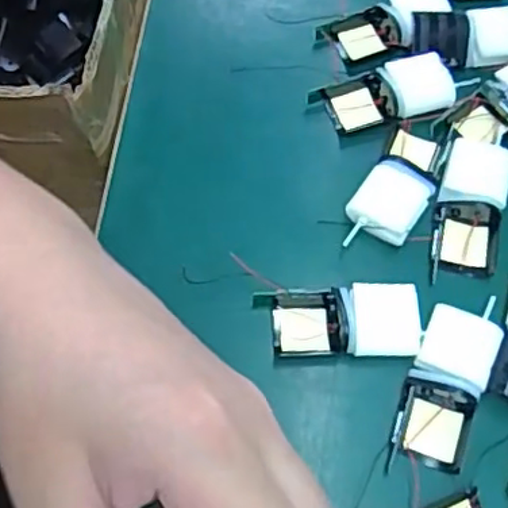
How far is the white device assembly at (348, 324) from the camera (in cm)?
40.2
